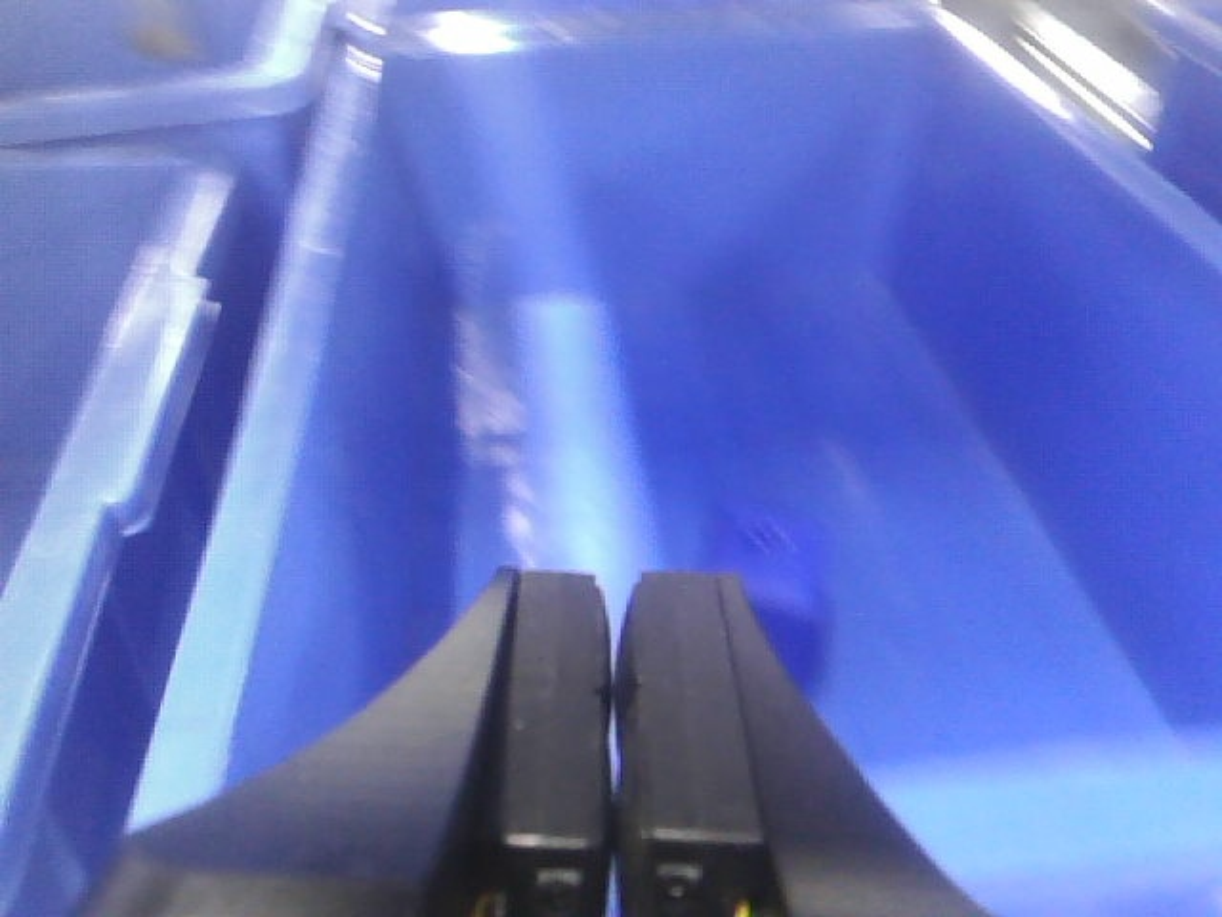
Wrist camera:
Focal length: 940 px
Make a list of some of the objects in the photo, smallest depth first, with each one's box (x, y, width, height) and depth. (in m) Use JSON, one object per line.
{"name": "blue plastic bin", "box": [0, 153, 231, 762], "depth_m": 0.474}
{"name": "blue plastic bin", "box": [132, 2, 1090, 915], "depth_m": 0.616}

